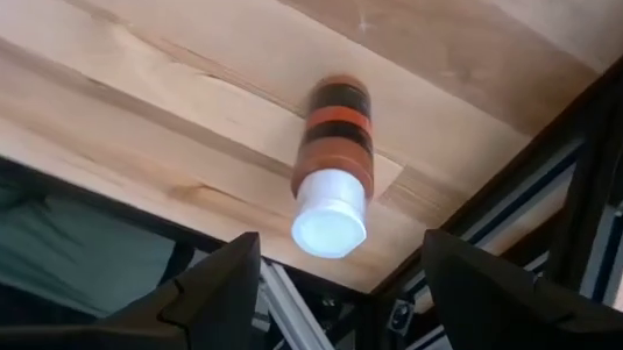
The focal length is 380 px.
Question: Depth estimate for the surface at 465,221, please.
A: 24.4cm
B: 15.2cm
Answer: A

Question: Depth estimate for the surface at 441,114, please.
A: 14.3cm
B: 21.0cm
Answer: B

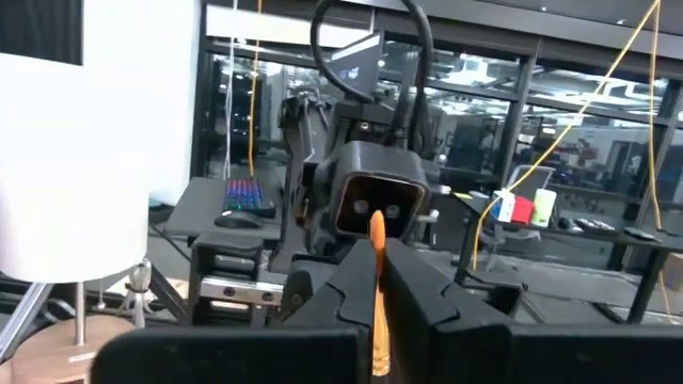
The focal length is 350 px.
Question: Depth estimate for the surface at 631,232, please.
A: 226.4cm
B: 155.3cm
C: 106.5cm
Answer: A

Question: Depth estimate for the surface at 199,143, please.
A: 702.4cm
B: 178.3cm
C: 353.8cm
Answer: C

